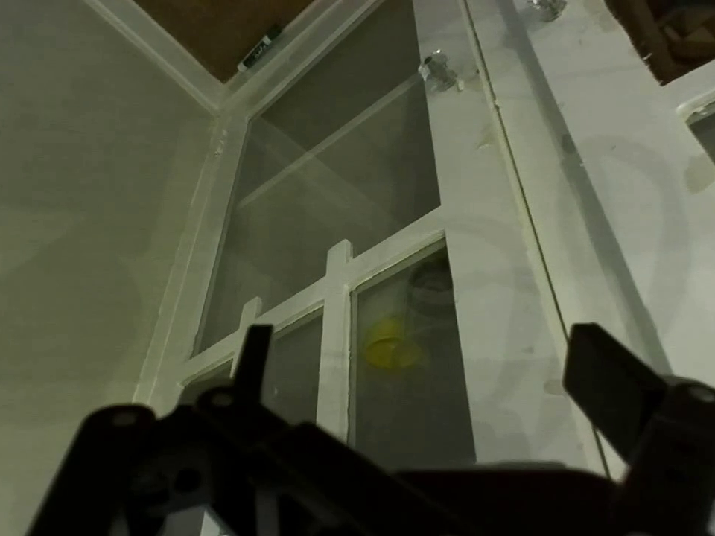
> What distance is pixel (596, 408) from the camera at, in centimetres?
14.8 cm
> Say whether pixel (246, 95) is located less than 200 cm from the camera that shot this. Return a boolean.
True
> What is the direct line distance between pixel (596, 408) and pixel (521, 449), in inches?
6.5 in
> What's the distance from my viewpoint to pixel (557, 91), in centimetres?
41.4 cm
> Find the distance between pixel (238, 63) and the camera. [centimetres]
109.5 cm
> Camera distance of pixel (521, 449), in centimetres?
29.9 cm
